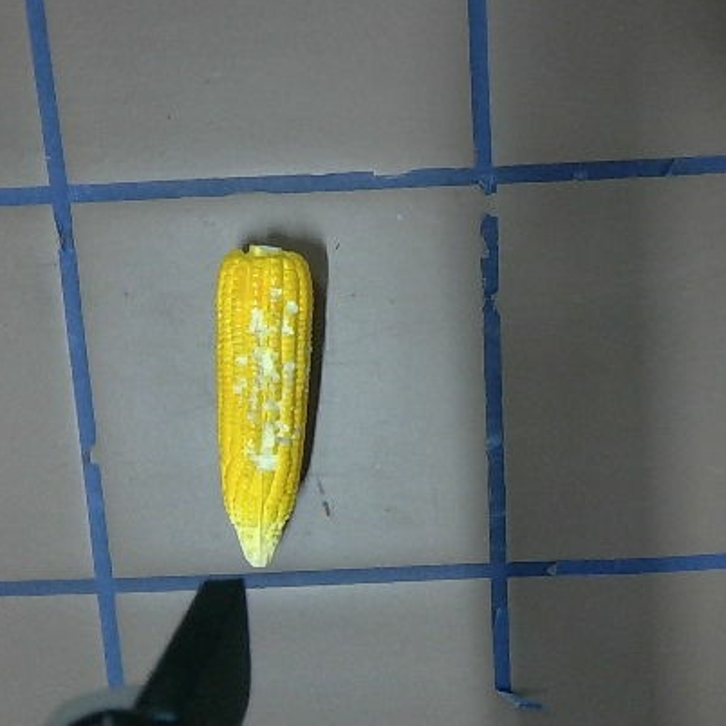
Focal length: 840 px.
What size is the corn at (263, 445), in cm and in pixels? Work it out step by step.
Actual span ≈ 18.4 cm
Endpoints: (263, 246), (263, 564)
Span in pixels = 564 - 246 = 318 px
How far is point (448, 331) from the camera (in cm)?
48.6
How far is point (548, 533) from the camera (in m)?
0.509
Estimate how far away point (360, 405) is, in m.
0.495
